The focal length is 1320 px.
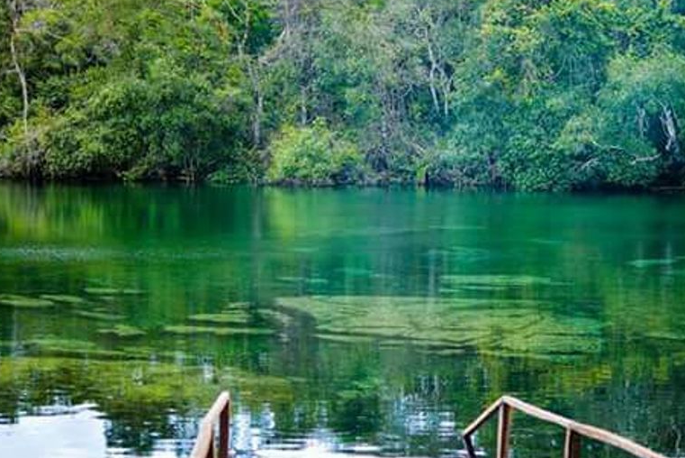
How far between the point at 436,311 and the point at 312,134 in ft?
95.5

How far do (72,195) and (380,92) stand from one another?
11981mm

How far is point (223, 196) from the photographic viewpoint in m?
41.3

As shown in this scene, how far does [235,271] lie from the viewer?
2253cm

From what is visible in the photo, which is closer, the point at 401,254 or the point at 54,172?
the point at 401,254

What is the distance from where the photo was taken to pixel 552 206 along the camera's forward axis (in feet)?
122

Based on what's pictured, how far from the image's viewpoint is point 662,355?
48.8 feet

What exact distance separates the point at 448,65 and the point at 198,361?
3339 cm

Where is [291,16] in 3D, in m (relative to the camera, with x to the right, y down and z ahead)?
(-1.86, -7.69, 47.60)

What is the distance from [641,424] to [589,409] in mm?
666

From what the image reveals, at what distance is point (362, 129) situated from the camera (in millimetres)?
47530

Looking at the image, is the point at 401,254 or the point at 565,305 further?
the point at 401,254

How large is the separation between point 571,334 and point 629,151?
27.1 metres

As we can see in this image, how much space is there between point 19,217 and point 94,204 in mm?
5127

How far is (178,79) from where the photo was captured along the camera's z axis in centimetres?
4583

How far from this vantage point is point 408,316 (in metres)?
17.8

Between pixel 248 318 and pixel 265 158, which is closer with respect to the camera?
pixel 248 318

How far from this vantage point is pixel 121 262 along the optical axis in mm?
23671

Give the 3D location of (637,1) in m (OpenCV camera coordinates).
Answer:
(9.70, -7.46, 42.70)

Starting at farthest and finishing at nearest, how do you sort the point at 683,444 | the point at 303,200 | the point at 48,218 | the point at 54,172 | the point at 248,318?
the point at 54,172 → the point at 303,200 → the point at 48,218 → the point at 248,318 → the point at 683,444

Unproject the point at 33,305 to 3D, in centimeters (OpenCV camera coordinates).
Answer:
(-428, 105, 1851)

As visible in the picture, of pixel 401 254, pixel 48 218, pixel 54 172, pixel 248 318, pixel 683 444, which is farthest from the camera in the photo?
pixel 54 172

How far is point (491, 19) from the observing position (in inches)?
1677
